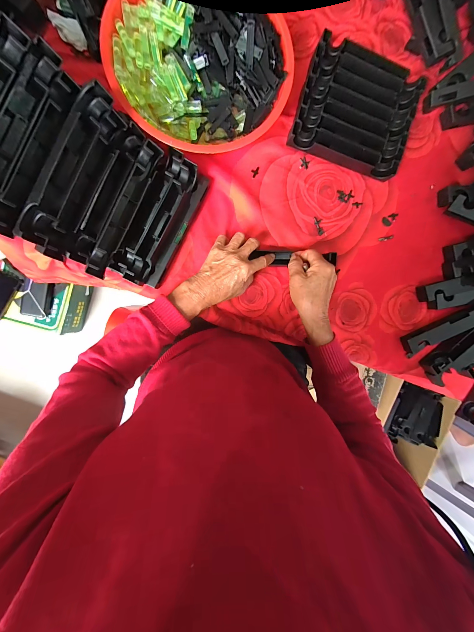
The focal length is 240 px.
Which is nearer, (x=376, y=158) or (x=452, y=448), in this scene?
(x=376, y=158)

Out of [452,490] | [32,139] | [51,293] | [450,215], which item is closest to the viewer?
[32,139]

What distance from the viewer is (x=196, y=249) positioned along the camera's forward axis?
1.304ft

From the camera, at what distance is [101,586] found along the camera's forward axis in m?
0.13

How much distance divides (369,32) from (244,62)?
26.5 centimetres

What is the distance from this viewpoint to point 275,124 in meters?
0.41

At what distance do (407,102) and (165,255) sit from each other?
490 millimetres

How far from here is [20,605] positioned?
0.13 meters

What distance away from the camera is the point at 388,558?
0.16m

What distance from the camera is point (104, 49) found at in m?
0.30

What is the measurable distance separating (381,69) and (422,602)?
647 mm

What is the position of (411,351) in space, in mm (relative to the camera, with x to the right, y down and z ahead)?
(326, 66, 441)

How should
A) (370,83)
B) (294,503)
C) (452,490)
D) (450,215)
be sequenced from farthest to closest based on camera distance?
(452,490) → (450,215) → (370,83) → (294,503)

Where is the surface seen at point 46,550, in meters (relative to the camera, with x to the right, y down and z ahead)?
(-0.117, 0.144, 0.145)

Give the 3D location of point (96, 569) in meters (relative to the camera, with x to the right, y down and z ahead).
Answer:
(-0.083, 0.150, 0.140)

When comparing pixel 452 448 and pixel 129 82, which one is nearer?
pixel 129 82

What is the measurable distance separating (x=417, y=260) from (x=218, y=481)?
19.92 inches

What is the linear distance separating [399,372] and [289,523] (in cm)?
41.7

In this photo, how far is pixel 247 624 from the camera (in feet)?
0.40

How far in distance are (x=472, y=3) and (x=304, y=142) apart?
386 mm

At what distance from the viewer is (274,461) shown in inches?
8.06

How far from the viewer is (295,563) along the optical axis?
0.15 m
